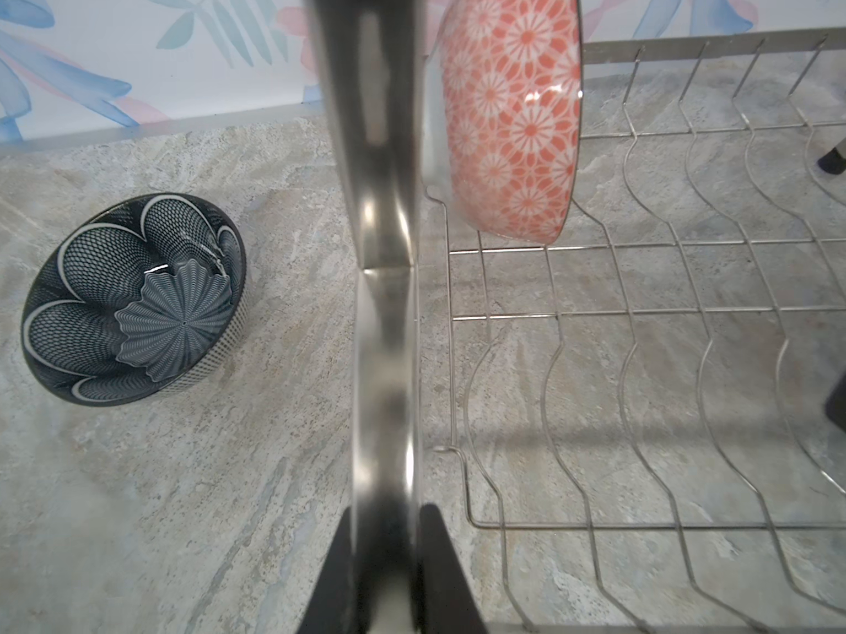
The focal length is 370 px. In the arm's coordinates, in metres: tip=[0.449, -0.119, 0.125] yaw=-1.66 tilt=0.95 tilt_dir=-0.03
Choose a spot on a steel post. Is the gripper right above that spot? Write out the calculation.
Steel post: pixel (380, 202)
Going straight down, the gripper lands at: (395, 526)
Error right in the image ≈ 0.003 m
Error up in the image ≈ 0.048 m
Image right, in the arm's axes = (cos(yaw), sin(yaw)) = (cos(-1.66), sin(-1.66)) = (-0.089, -0.996)
Image up, in the arm's axes = (-sin(yaw), cos(yaw)) = (0.996, -0.089)
Move = error right · image right + error up · image up = 0.003 · (-0.089, -0.996) + 0.048 · (0.996, -0.089) = (0.048, -0.007) m
Goal = tip + move = (0.449, -0.119) + (0.048, -0.007) = (0.497, -0.126) m
Distance to move = √(0.048² + (-0.007)²) = 0.049 m
Lined up (within 0.02 m)? 0.049 ≥ 0.02, so no
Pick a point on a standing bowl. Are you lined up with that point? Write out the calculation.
Standing bowl: pixel (512, 104)
Going straight down, the gripper lands at: (395, 526)
Error right in the image ≈ 0.043 m
Error up in the image ≈ 0.117 m
Image right, in the arm's axes = (cos(yaw), sin(yaw)) = (cos(-1.66), sin(-1.66)) = (-0.089, -0.996)
Image up, in the arm's axes = (-sin(yaw), cos(yaw)) = (0.996, -0.089)
Move = error right · image right + error up · image up = 0.043 · (-0.089, -0.996) + 0.117 · (0.996, -0.089) = (0.113, -0.053) m
Goal = tip + move = (0.449, -0.119) + (0.113, -0.053) = (0.562, -0.172) m
Distance to move = √(0.113² + (-0.053)²) = 0.125 m
Lined up (within 0.02 m)? 0.125 ≥ 0.02, so no
